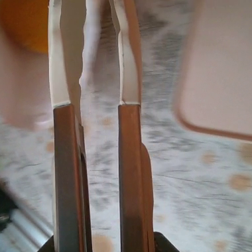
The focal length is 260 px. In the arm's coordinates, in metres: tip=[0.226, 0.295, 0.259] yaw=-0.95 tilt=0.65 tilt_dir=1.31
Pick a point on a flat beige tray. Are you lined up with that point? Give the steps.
Flat beige tray: at (246, 63)
Where the gripper would land if lowered straight down: (106, 245)
Error right in the image ~ 0.063 m
Error up in the image ~ 0.139 m
Image right, in the arm's axes = (cos(yaw), sin(yaw)) = (cos(-0.95), sin(-0.95)) = (0.582, -0.813)
Image up, in the arm's axes = (-sin(yaw), cos(yaw)) = (0.813, 0.582)
Move = error right * image right + error up * image up = 0.063 * (0.582, -0.813) + 0.139 * (0.813, 0.582) = (0.150, 0.030) m
New position = tip + move = (0.226, 0.295) + (0.150, 0.030) = (0.376, 0.325) m
Length of the move = sqrt(0.150**2 + 0.030**2) = 0.153 m
Lined up (within 0.02 m)? 0.153 >= 0.02, so no
